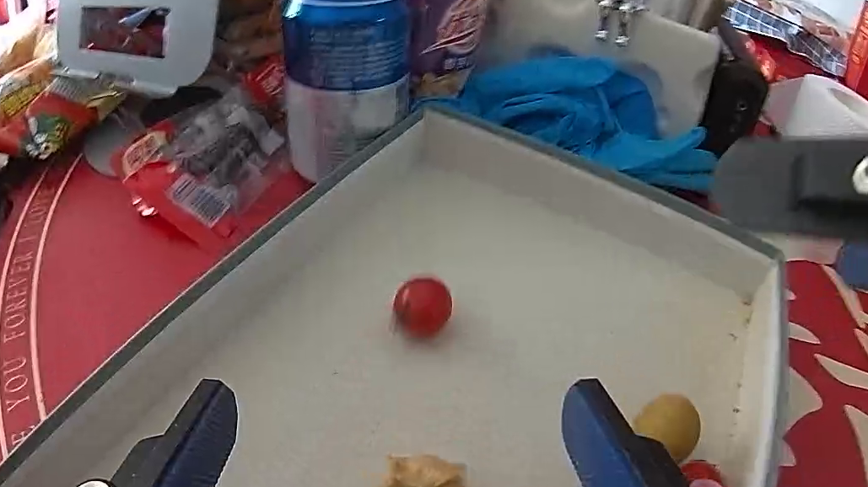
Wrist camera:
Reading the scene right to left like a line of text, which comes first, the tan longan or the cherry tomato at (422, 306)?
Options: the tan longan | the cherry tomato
the tan longan
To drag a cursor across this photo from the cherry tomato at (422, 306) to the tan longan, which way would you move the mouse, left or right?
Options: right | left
right
